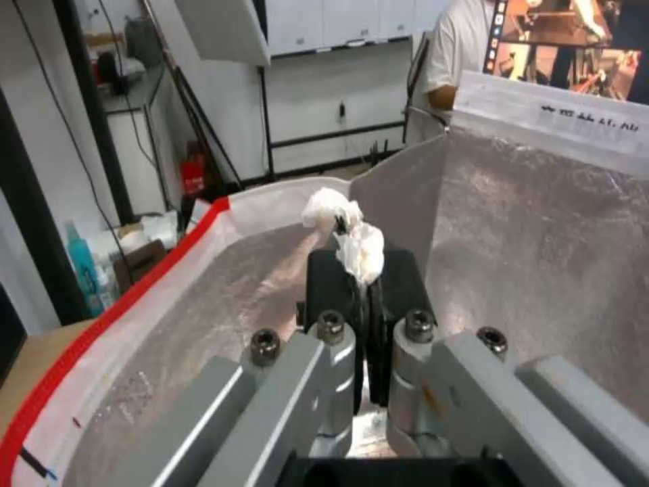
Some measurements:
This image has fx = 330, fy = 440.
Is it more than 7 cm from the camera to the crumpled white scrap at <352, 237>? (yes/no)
yes
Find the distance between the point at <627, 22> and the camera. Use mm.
The point at <627, 22> sits about 944 mm away.
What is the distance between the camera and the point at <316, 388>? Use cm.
It's about 7.9 cm away.
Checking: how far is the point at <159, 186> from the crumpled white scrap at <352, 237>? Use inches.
Around 67.8 in, point to point.
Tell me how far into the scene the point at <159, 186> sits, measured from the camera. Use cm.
That's 161.7 cm.
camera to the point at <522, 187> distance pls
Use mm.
Close to 275 mm.
